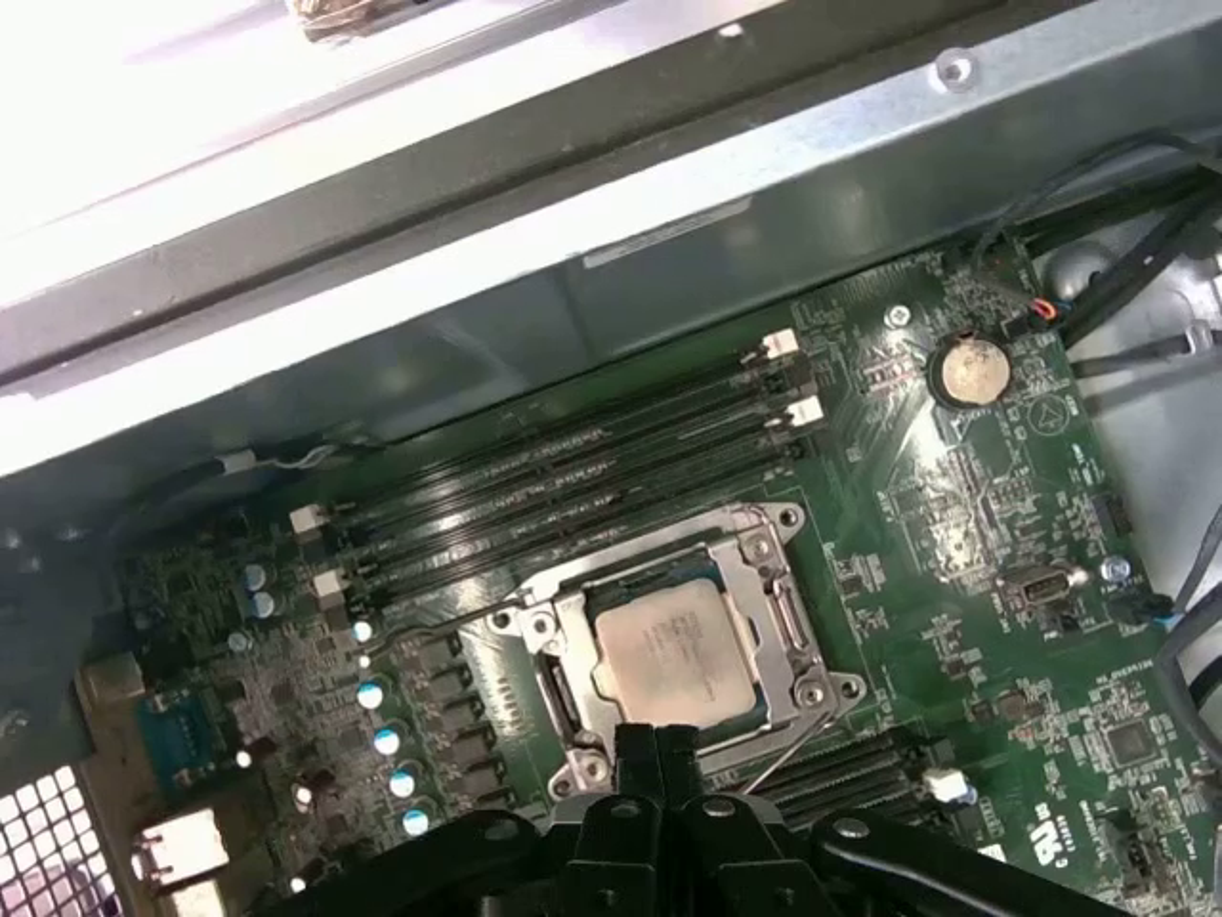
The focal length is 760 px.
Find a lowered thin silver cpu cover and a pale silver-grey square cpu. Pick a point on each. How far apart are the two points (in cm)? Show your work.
Lowered thin silver cpu cover: at (736, 553), depth ~ 22.6 cm
Pale silver-grey square cpu: at (669, 660), depth ~ 22.6 cm
Offset in the image plane ~ 3.8 cm
Depth offset = 22.6 - 22.6 = 0.0 cm
Straight-line distance = sqrt(offset in the image plane**2 + depth offset**2) = sqrt(3.8**2 + 0.0**2) = 3.8 cm
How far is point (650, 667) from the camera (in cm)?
22.6
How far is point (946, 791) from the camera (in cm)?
21.3
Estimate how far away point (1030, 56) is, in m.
0.084
